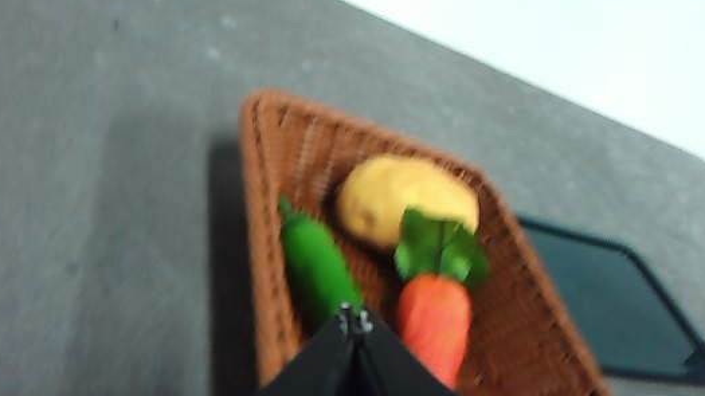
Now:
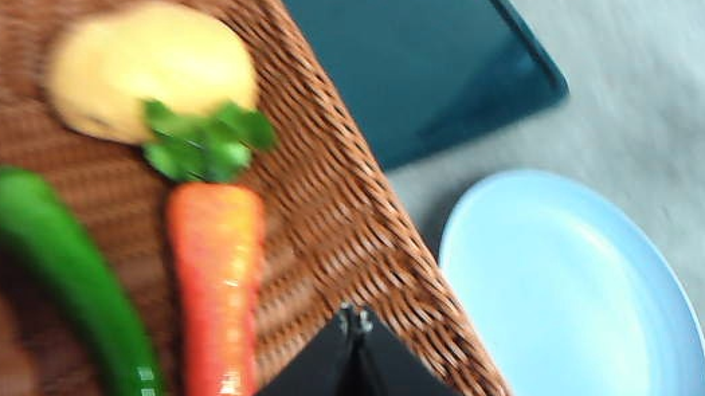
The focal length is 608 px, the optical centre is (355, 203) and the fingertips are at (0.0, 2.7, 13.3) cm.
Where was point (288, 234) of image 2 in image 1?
[480, 364]
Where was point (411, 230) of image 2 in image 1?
[597, 377]
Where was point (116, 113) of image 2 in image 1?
[385, 210]
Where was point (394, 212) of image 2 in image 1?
[582, 355]
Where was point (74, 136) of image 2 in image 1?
[342, 237]
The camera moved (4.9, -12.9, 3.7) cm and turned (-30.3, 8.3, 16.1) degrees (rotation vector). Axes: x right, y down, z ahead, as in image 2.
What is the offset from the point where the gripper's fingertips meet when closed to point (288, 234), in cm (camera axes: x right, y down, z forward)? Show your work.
Match in image 1: (480, 364)
Lens distortion: small
Without the rotation = (480, 364) rotated by (30.3, -8.3, -16.1) degrees = (384, 10)
Shift in y = 10 − 234 = -224 px
Pixels from centre = 10 − 203 = -193 px
Depth = (focal length × move down − pixels from centre × move ahead) / shift = (608 × (-12.9) − (-193) × 3.7) / (-224) = (-7843.2 − (-714.1)) / (-224) = -7129.1 / (-224) = 31.8 cm
Right of the camera = (x − centre x) × depth / focal length = (288 − 355) × 31.8 / 608 = -3.5 cm
Down from the camera = (y − centre y) × depth / focal length = (234 − 203) × 31.8 / 608 = 1.6 cm
Offset = (right, down, depth) − fingertips = (-3.5, 1.6, 31.8) − (0.0, 2.7, 13.3) = (-3.5, -1.1, 18.5) cm
Would closing now pinch that exact spot? no
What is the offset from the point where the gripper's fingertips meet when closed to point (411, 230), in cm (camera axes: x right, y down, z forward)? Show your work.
Match in image 1: (597, 377)
Lens distortion: small
Without the rotation = (597, 377) rotated by (30.3, -8.3, -16.1) degrees = (494, -10)
Shift in y = -10 − 230 = -240 px
Pixels from centre = -10 − 203 = -213 px
Depth = (focal length × move down − pixels from centre × move ahead) / shift = (608 × (-12.9) − (-213) × 3.7) / (-240) = (-7843.2 − (-788.1)) / (-240) = -7055.1 / (-240) = 29.4 cm
Right of the camera = (x − centre x) × depth / focal length = (411 − 355) × 29.4 / 608 = 2.7 cm
Down from the camera = (y − centre y) × depth / focal length = (230 − 203) × 29.4 / 608 = 1.3 cm
Offset = (right, down, depth) − fingertips = (2.7, 1.3, 29.4) − (0.0, 2.7, 13.3) = (2.7, -1.4, 16.1) cm
Would closing now pinch that exact spot? no
